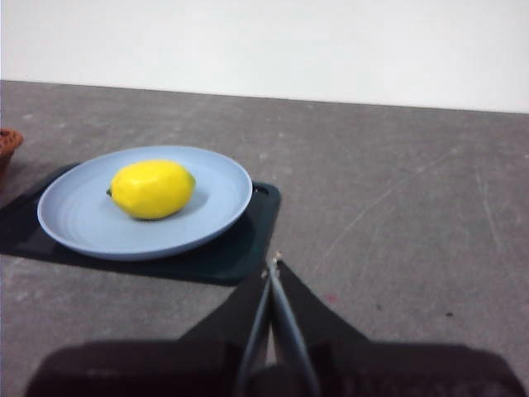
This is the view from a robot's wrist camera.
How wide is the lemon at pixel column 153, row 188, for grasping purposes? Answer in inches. Somewhere near 3.0 in.
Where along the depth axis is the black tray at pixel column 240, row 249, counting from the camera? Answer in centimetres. Roughly 33.4 cm from the viewpoint.
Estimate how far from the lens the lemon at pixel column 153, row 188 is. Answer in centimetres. The lemon at pixel column 153, row 188 sits about 33.4 cm away.
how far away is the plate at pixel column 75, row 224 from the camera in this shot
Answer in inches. It's roughly 13.8 in from the lens.
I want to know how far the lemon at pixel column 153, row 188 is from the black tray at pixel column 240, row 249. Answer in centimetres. It comes to 9.5 cm.
